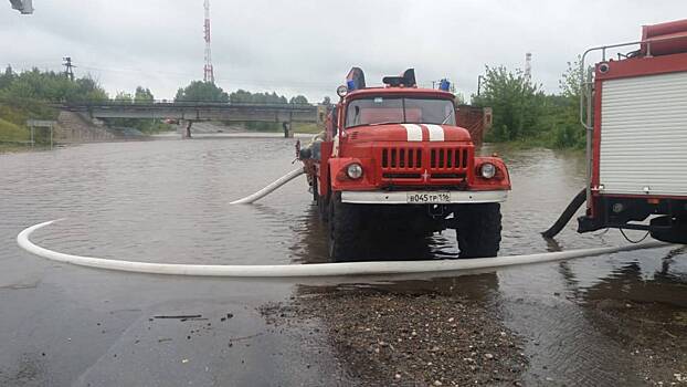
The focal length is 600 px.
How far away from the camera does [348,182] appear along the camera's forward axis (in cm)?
696

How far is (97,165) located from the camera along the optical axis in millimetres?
27094

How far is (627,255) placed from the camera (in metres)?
8.17

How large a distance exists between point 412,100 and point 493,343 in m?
4.42

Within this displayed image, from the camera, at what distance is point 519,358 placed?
13.9 feet

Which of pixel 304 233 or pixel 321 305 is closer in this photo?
pixel 321 305

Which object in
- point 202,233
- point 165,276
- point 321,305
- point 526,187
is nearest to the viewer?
point 321,305

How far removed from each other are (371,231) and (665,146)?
3924 millimetres

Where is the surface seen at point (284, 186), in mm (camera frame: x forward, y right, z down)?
(18938, -1853, -225)

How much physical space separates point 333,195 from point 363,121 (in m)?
1.30

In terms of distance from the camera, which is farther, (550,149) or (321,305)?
(550,149)

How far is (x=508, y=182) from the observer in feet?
23.7

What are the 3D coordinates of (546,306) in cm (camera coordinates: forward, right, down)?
(567, 190, 106)

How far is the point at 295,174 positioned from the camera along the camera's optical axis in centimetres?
1424

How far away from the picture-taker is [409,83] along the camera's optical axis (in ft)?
31.8

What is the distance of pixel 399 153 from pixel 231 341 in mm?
3167

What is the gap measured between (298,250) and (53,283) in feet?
10.7

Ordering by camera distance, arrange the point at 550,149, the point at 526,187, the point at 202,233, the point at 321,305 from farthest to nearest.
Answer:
the point at 550,149 → the point at 526,187 → the point at 202,233 → the point at 321,305

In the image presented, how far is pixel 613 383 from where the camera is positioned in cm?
387

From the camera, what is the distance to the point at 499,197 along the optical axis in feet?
23.4

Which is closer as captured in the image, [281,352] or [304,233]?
[281,352]

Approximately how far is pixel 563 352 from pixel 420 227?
354 cm

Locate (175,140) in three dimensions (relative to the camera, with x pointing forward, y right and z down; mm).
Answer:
(66312, -18496, -5761)
